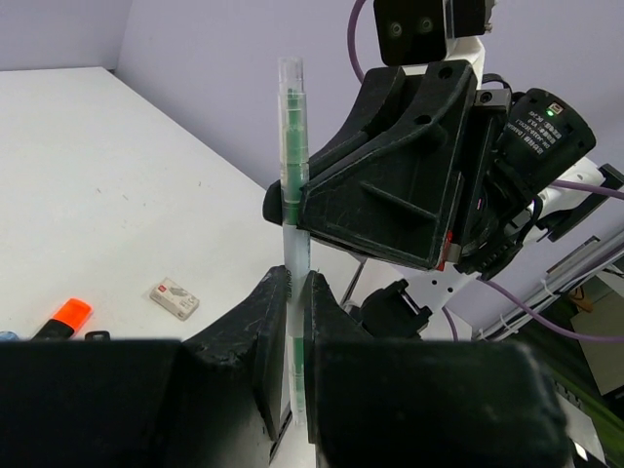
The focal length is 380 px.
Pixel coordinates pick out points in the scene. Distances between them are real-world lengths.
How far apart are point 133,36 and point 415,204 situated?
34.47 inches

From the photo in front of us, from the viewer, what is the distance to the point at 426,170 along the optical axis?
17.4 centimetres

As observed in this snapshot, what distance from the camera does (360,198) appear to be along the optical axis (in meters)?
0.147

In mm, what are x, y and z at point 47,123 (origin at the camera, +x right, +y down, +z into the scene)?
(-424, -183, 606)

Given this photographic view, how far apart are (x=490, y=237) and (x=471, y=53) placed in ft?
0.420

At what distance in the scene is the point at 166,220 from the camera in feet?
1.932

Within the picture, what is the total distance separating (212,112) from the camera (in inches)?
32.29

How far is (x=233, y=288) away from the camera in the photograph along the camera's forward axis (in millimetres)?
564

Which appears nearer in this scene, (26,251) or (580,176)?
(580,176)

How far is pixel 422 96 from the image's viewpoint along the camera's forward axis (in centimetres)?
17.6

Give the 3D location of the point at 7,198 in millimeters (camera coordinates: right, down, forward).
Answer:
(-381, -49, 474)

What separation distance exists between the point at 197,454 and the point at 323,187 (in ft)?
0.332

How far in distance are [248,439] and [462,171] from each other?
6.47 inches

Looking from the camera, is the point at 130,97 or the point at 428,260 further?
the point at 130,97

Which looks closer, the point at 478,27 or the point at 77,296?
the point at 478,27

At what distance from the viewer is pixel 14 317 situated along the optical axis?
383 mm

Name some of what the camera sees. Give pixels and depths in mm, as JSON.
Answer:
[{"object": "orange highlighter", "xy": [60, 317], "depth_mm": 392}, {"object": "eraser", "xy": [175, 297], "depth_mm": 480}, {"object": "green pen", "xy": [291, 166], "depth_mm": 131}]

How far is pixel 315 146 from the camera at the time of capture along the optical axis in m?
0.775
